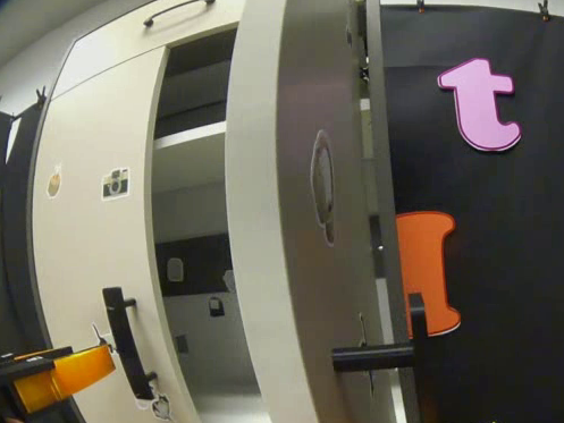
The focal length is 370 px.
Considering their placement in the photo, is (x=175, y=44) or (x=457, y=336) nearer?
(x=175, y=44)

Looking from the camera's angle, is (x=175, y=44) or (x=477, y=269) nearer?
(x=175, y=44)

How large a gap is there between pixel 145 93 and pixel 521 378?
1.498 feet

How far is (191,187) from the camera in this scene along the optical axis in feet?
1.097

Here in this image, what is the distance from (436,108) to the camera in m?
0.361

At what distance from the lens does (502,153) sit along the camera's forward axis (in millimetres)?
332

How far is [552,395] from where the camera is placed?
26.6 cm

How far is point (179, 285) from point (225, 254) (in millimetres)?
61

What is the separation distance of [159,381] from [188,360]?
0.121 metres

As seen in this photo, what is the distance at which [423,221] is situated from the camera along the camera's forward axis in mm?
339

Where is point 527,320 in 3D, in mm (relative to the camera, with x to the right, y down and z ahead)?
(248, 126, 294)

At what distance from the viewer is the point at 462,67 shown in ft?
1.183

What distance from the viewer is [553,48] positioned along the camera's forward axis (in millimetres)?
333

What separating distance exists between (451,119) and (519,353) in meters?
0.303

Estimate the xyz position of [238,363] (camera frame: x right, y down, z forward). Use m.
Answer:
(-0.049, 0.152, 0.309)

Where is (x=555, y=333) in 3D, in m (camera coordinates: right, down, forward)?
(0.280, 0.145, 0.280)

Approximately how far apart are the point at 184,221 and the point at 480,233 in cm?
29.3

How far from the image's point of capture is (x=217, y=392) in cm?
29.8

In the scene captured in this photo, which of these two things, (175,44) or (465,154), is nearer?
(175,44)

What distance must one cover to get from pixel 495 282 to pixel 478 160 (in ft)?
0.495

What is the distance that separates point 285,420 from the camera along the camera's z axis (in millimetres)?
91
